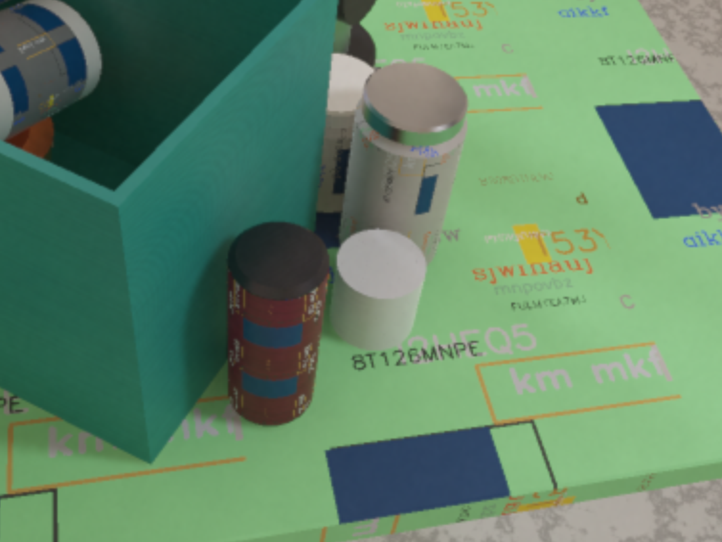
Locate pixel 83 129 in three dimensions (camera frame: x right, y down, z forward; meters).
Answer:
(-0.202, -0.103, 0.703)

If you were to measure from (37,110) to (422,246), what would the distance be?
0.840ft

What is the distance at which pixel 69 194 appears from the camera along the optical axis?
402mm

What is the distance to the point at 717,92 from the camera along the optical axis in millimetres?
2176

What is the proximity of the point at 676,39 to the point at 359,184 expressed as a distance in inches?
75.63

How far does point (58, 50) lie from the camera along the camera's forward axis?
58.0 cm

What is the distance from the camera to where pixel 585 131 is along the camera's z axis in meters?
0.790

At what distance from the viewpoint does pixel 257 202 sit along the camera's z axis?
0.541 metres

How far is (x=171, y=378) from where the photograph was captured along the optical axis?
1.745ft

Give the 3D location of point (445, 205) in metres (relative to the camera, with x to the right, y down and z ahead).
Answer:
(0.056, -0.043, 0.629)

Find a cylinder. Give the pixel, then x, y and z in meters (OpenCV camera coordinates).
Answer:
[376,290], at (0.010, 0.012, 0.588)

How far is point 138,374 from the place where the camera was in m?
0.488

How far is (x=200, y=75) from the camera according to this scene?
0.607 metres

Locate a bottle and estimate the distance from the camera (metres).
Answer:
[4, 67], 0.544 metres
